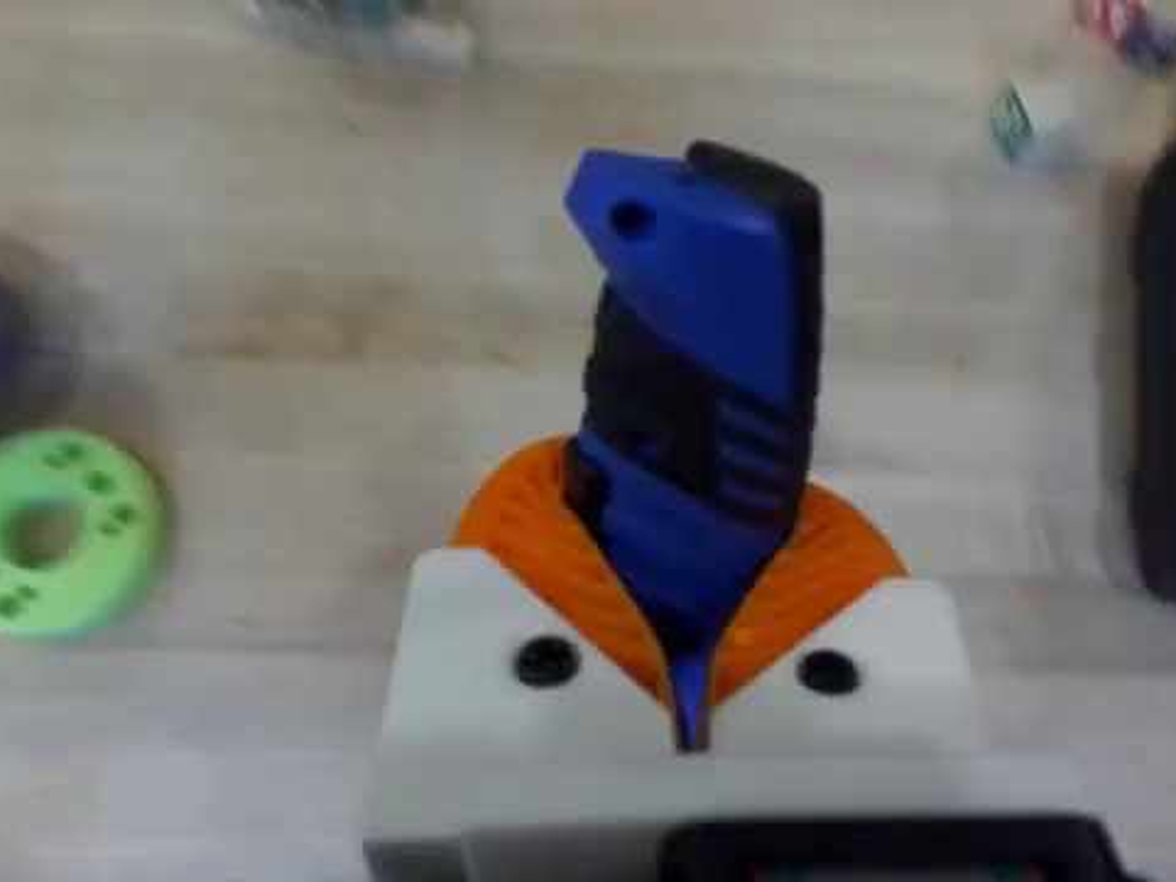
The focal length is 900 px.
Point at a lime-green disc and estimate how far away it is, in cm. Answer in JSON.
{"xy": [60, 466], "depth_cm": 39.9}
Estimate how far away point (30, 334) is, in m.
0.437
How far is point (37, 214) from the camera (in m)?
0.456
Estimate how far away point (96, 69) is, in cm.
48.6
